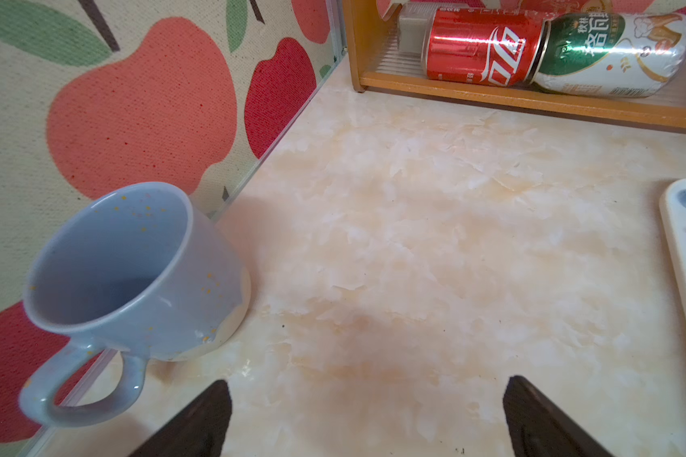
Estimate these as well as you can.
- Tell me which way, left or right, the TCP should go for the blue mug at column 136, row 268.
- That's left.
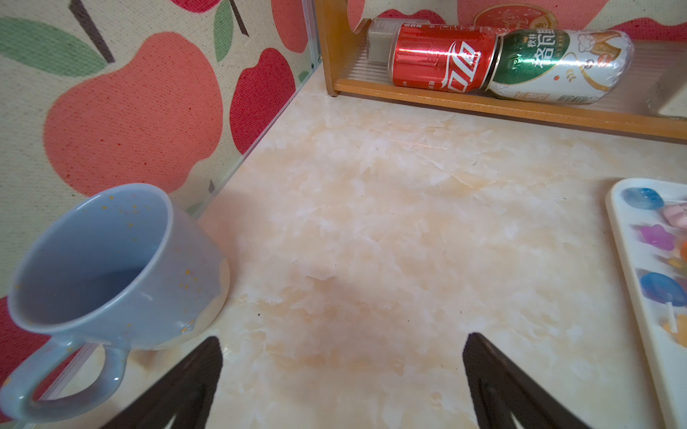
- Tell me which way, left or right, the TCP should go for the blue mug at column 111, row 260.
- That's left.
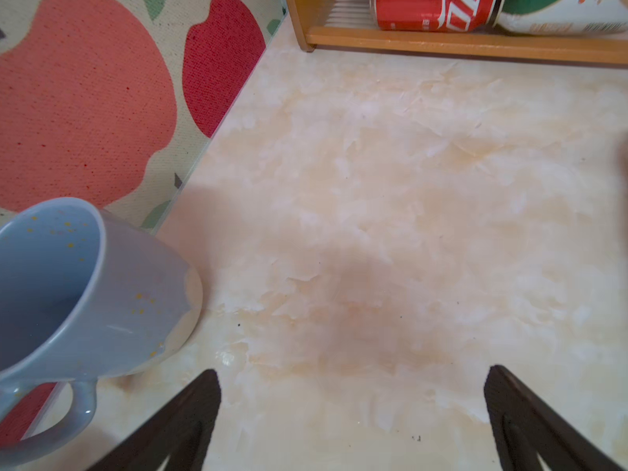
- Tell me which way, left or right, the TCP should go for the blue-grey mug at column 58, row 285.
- That's left.
